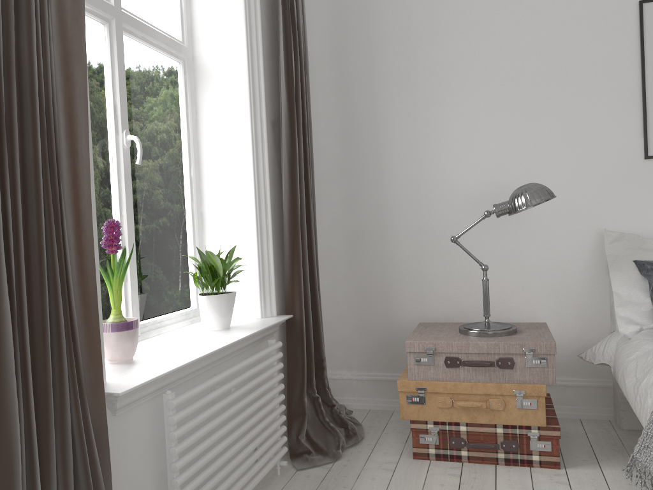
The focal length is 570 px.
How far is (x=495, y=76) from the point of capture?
313cm

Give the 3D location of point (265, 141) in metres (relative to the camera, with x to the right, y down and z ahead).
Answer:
(-0.29, -0.50, 2.71)

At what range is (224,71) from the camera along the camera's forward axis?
2689 millimetres

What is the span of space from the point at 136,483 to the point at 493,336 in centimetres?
164

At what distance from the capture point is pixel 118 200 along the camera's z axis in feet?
7.17

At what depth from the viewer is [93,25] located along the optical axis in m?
2.11

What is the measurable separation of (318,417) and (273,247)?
2.89 feet

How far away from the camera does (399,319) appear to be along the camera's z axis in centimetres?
333

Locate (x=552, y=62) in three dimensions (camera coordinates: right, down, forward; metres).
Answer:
(1.21, -0.98, 3.04)

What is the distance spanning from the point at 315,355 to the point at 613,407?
1606 millimetres

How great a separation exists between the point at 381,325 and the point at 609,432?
1.30 meters

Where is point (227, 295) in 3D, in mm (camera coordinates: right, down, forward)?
(-424, 217, 2419)

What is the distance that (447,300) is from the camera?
3.24m

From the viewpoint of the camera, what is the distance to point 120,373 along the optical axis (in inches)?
67.2

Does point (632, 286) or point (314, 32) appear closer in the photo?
point (632, 286)

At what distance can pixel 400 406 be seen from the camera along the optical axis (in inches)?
103

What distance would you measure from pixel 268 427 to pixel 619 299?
1.71m

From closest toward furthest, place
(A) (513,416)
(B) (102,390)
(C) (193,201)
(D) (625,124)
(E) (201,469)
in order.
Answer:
(B) (102,390) < (E) (201,469) < (A) (513,416) < (C) (193,201) < (D) (625,124)

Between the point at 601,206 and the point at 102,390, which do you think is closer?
the point at 102,390

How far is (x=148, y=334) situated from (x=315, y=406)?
97 cm

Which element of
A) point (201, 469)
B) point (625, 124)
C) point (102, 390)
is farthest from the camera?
point (625, 124)

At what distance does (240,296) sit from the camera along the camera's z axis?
2.71 meters

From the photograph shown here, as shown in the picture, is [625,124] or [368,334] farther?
[368,334]
